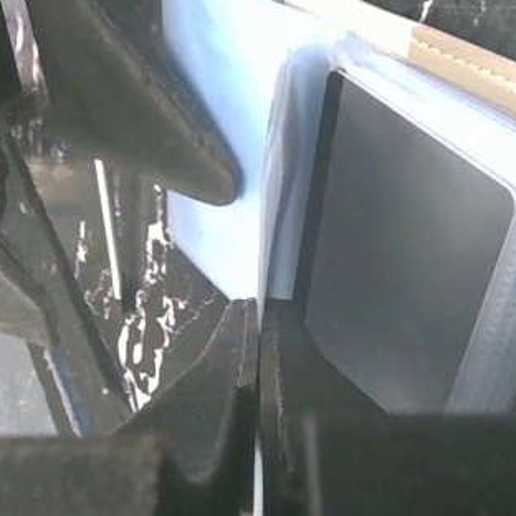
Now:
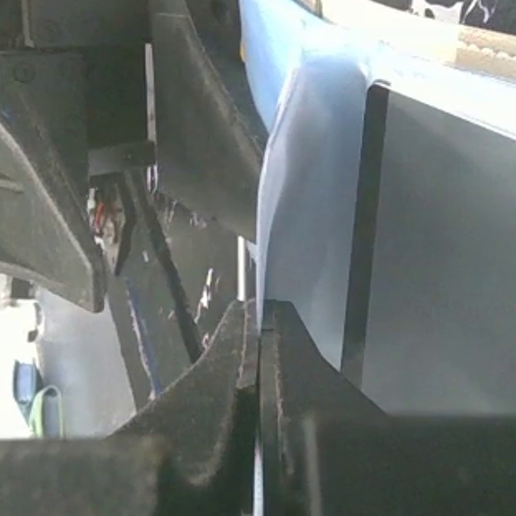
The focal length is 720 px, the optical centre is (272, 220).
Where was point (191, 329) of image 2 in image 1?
[74, 286]
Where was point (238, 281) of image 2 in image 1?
[110, 234]
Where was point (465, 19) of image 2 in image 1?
out of view
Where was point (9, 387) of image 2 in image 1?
out of view
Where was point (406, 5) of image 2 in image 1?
out of view
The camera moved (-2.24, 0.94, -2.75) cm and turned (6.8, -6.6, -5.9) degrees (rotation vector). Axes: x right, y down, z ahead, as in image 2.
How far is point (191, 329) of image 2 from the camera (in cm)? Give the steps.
Match in image 1: (74, 286)
Lens distortion: small
With the camera's turn undone = (74, 286) rotated by (-6.8, 6.6, 5.9) degrees = (148, 354)
Disparity in x = 148 − 191 = -43 px
Pixels from centre = 148 − 272 = -124 px
Depth = (focal length × move right − pixels from centre × move ahead) / disparity = (720 × (-2.24) − (-124) × (-2.75)) / (-43) = (-1612.8 − 341) / (-43) = -1953.8 / (-43) = 45.4 cm
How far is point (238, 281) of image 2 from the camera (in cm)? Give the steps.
Match in image 1: (110, 234)
Lens distortion: small
With the camera's turn undone = (110, 234) rotated by (-6.8, 6.6, 5.9) degrees = (189, 307)
Disparity in x = 189 − 238 = -49 px
Pixels from centre = 189 − 272 = -83 px
Depth = (focal length × move right − pixels from centre × move ahead) / disparity = (720 × (-2.24) − (-83) × (-2.75)) / (-49) = (-1612.8 − 228.25) / (-49) = -1841.05 / (-49) = 37.6 cm
